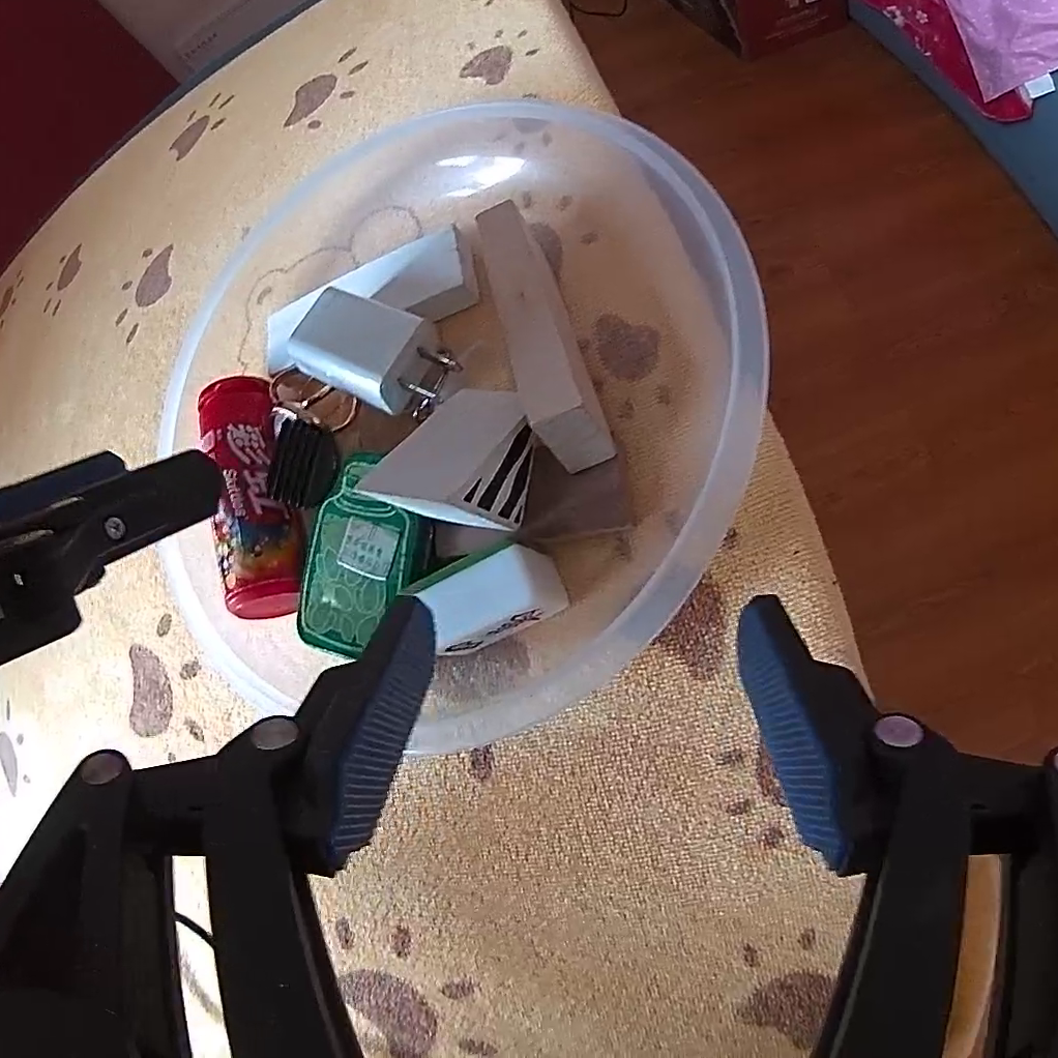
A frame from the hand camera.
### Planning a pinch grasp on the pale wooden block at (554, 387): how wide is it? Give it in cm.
1.9

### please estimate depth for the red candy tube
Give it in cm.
19.1

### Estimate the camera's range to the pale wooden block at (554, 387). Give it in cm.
16.0

